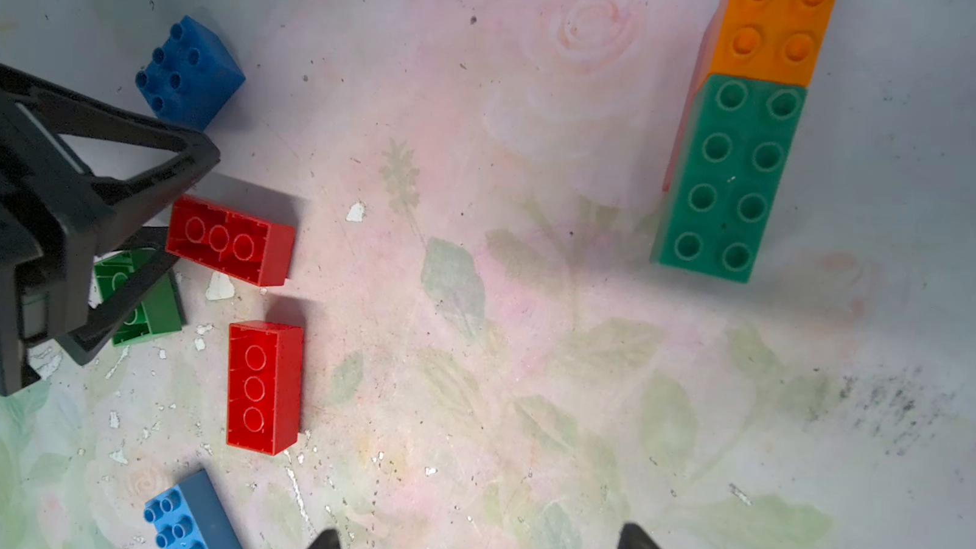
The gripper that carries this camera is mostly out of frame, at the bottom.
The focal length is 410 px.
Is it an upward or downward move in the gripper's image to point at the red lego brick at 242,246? up
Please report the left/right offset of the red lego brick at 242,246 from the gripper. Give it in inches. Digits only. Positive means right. -4.9
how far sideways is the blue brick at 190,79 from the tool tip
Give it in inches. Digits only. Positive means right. -6.0
